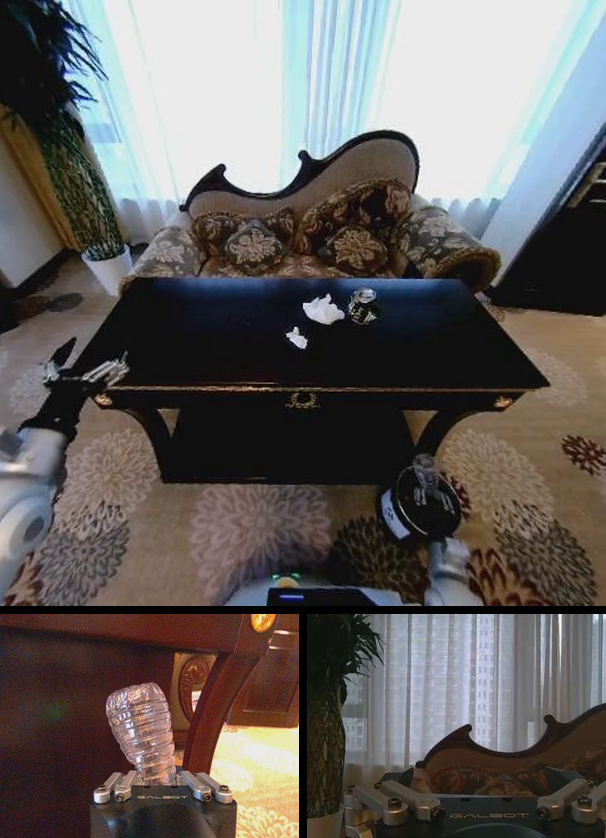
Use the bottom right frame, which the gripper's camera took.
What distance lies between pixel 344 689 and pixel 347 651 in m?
0.32

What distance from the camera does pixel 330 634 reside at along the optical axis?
1703 millimetres

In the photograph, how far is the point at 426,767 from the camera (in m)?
1.91

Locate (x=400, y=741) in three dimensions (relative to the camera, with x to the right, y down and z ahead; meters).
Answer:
(-0.500, 0.138, 2.574)

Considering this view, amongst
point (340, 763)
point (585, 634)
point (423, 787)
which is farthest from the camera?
point (585, 634)

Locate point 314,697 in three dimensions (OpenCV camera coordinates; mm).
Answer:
(-890, -178, 1795)

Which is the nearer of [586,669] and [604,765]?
[604,765]

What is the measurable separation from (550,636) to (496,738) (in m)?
1.03

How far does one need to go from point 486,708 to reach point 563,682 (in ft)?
2.41

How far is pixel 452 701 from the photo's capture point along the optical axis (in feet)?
8.31

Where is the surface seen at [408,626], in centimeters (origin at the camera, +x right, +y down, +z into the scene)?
(-42.5, -89.2, 250.1)

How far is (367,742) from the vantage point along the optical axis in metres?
2.59

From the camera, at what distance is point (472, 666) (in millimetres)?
2506

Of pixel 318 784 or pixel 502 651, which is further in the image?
pixel 502 651

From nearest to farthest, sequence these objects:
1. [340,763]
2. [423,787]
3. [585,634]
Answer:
[423,787] → [340,763] → [585,634]

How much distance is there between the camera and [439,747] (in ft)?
6.32

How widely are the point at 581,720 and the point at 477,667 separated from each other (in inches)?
40.19

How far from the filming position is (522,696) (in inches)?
98.63

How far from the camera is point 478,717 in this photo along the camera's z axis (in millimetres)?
2534

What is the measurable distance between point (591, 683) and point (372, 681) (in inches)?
77.98

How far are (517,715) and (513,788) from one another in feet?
3.50

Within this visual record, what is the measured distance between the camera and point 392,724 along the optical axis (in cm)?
256.8

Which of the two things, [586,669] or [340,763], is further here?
[586,669]
